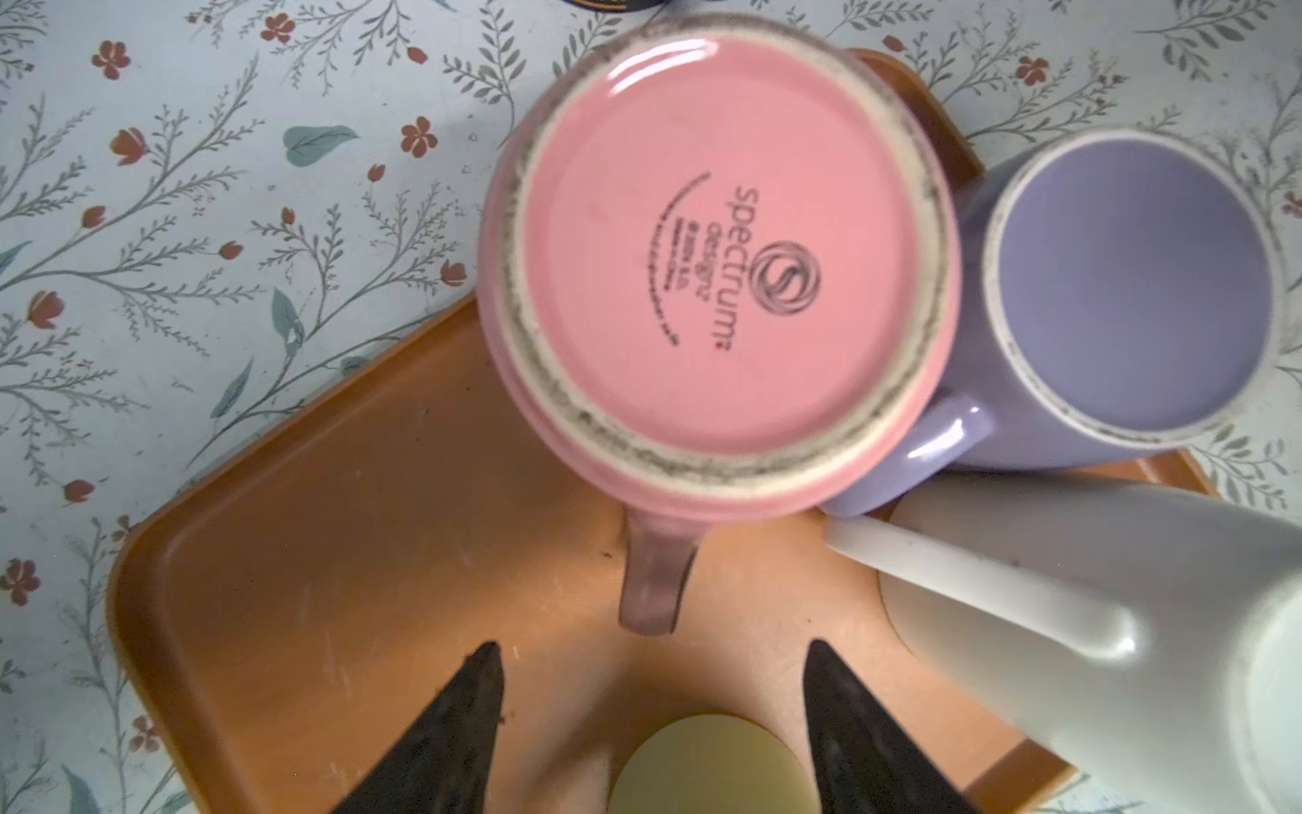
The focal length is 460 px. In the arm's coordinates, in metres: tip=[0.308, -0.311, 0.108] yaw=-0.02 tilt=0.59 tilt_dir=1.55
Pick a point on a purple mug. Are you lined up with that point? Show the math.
Purple mug: pixel (1128, 296)
Where the gripper would land: (647, 572)
Offset right in the image ~ 0.115 m
Offset up in the image ~ 0.076 m
Image right, in the arm's axes = (cos(yaw), sin(yaw)) = (cos(-0.02), sin(-0.02)) = (1.000, -0.020)
Image up, in the arm's axes = (-sin(yaw), cos(yaw)) = (0.020, 1.000)
Move = offset right * image right + offset up * image up = 0.115 * (1.000, -0.020) + 0.076 * (0.020, 1.000) = (0.117, 0.074) m
Target = tip + move = (0.308, -0.311) + (0.117, 0.074) = (0.425, -0.237) m
Length of the move = sqrt(0.117**2 + 0.074**2) = 0.138 m
Lined up (within 0.02 m)? 0.138 >= 0.02, so no
